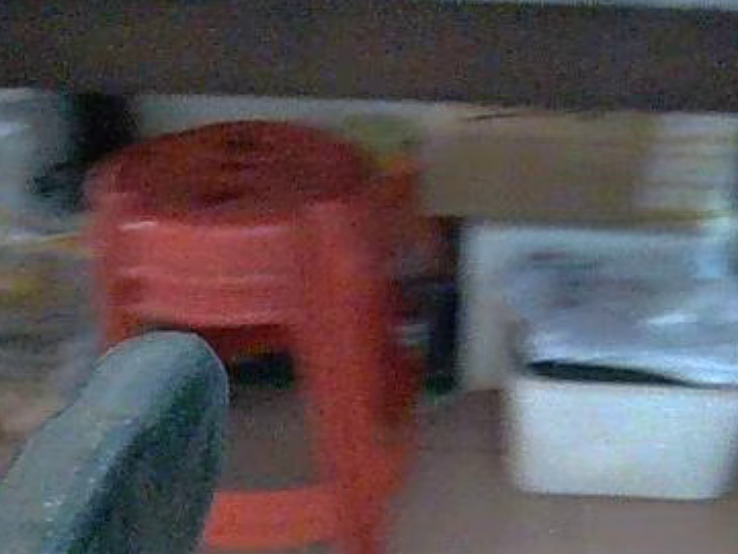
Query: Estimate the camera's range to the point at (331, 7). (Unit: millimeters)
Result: 555 millimeters
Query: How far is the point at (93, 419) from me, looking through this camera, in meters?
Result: 0.077 meters
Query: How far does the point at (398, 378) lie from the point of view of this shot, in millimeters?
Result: 1056 millimeters
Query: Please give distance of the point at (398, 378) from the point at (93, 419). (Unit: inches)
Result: 38.9 inches
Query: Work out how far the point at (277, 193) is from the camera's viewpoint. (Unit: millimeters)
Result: 854 millimeters
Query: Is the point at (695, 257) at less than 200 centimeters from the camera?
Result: yes
